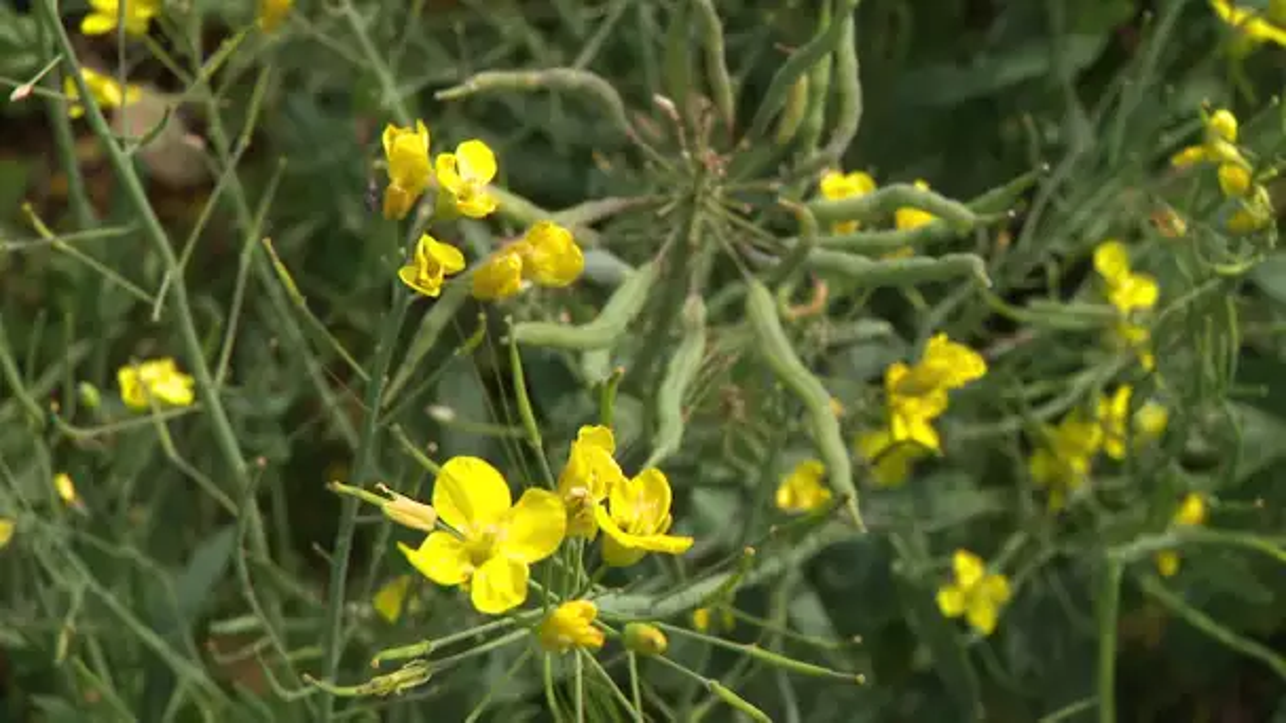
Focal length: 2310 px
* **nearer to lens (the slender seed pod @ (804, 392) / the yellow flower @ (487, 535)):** the yellow flower
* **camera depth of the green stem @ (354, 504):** 306 millimetres
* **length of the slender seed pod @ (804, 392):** 40 millimetres
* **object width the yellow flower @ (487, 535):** 21 millimetres
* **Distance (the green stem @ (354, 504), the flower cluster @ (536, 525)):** 35 millimetres
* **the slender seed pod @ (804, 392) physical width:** 4 millimetres
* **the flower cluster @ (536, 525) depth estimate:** 281 millimetres
